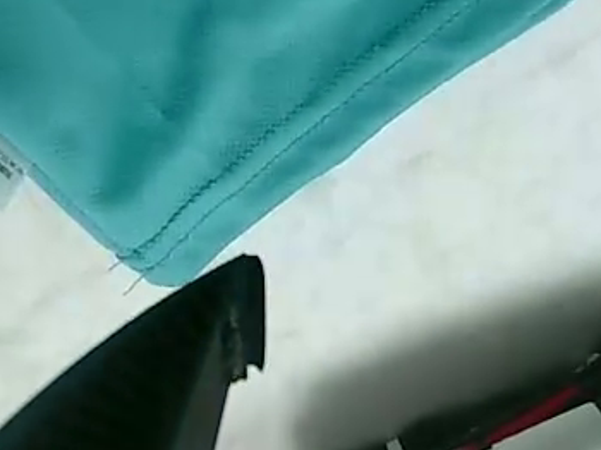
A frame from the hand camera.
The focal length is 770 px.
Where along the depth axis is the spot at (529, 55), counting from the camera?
Approximately 20.9cm

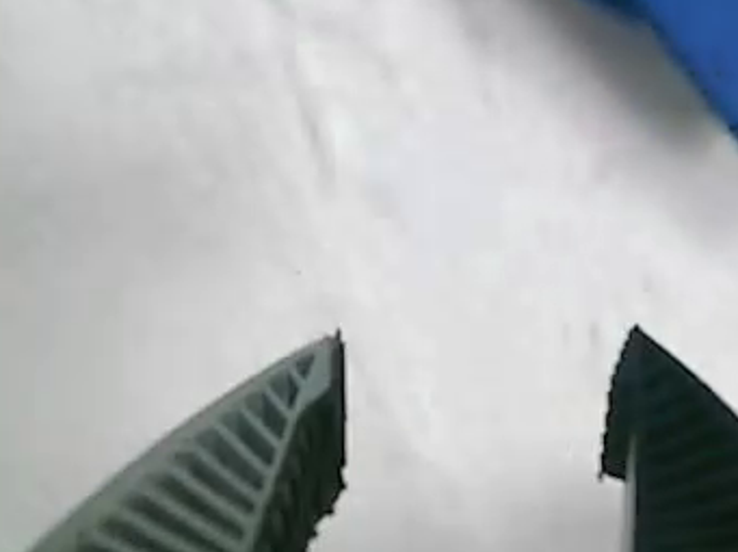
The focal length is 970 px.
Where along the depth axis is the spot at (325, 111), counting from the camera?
Approximately 24.1cm

